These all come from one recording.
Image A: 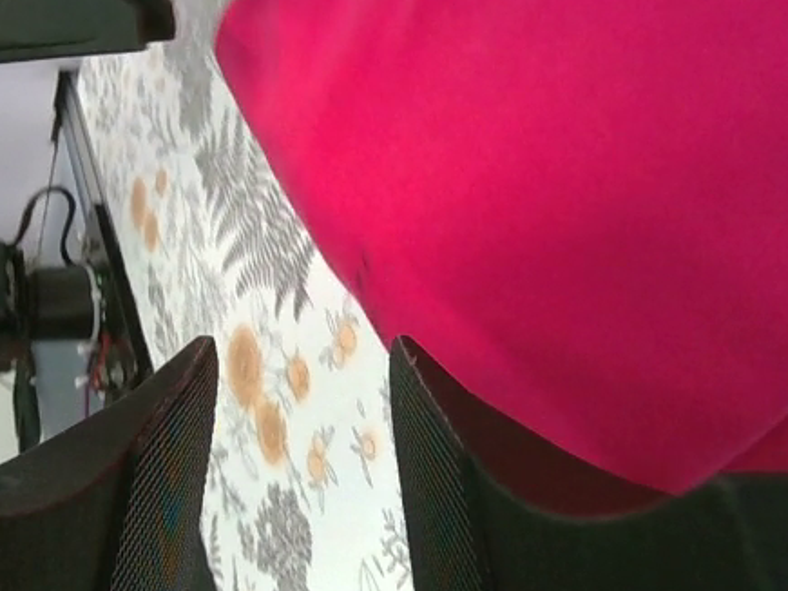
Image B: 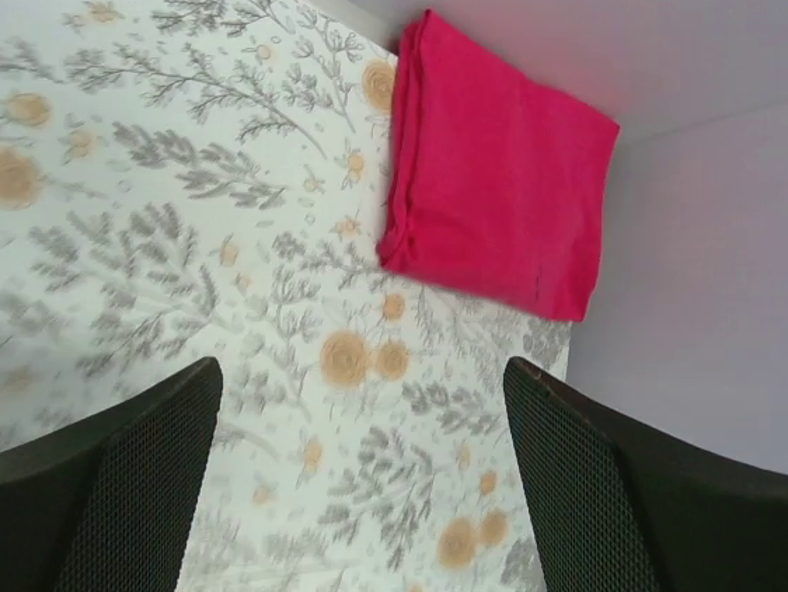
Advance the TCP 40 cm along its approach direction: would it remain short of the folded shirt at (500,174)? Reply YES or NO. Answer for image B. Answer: NO
